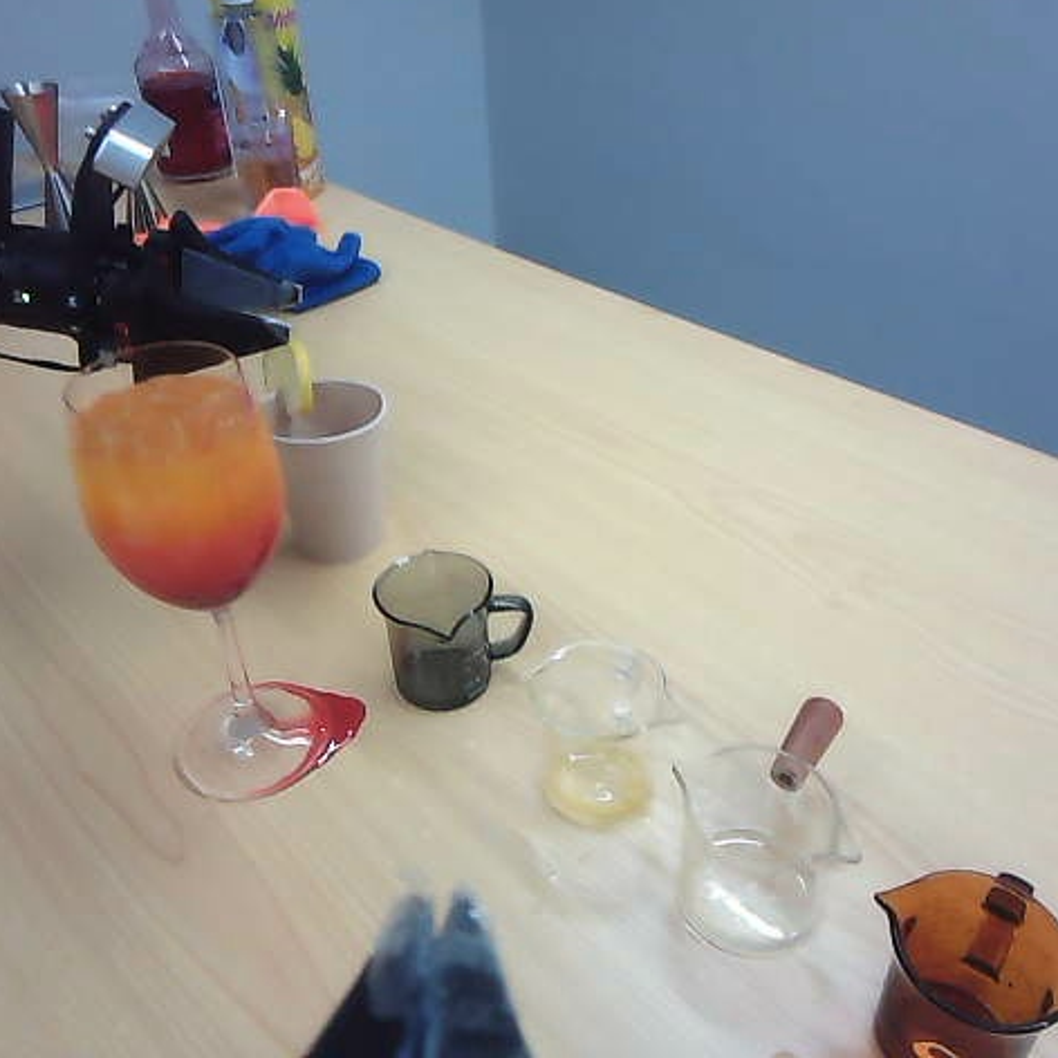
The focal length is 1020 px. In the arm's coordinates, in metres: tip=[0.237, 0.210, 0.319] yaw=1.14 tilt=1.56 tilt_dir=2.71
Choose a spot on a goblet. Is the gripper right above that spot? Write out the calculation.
Goblet: pixel (184, 487)
Spot straight below the gripper: below the image
Offset right in the image ≈ -0.128 m
Offset up in the image ≈ 0.265 m
Image right, in the arm's axes = (cos(yaw), sin(yaw)) = (cos(1.14), sin(1.14)) = (0.418, 0.909)
Image up, in the arm's axes = (-sin(yaw), cos(yaw)) = (-0.909, 0.418)
Move = offset right × image right + offset up × image up = -0.128 × (0.418, 0.909) + 0.265 × (-0.909, 0.418) = (-0.294, -0.006) m
Target = tip + move = (0.237, 0.210) + (-0.294, -0.006) = (-0.057, 0.204) m
Length of the move = √((-0.294)² + (-0.006)²) = 0.294 m
Lined up (within 0.02 m)? 0.294 ≥ 0.02, so no
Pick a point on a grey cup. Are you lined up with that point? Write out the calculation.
Grey cup: pixel (440, 628)
Spot straight below the gripper: below the image
Offset right in the image ≈ -0.045 m
Offset up in the image ≈ 0.326 m
Image right, in the arm's axes = (cos(yaw), sin(yaw)) = (cos(1.14), sin(1.14)) = (0.418, 0.909)
Image up, in the arm's axes = (-sin(yaw), cos(yaw)) = (-0.909, 0.418)
Move = offset right × image right + offset up × image up = -0.045 × (0.418, 0.909) + 0.326 × (-0.909, 0.418) = (-0.315, 0.095) m
Target = tip + move = (0.237, 0.210) + (-0.315, 0.095) = (-0.078, 0.305) m
Length of the move = √((-0.315)² + 0.095²) = 0.329 m
Lined up (within 0.02 m)? 0.329 ≥ 0.02, so no
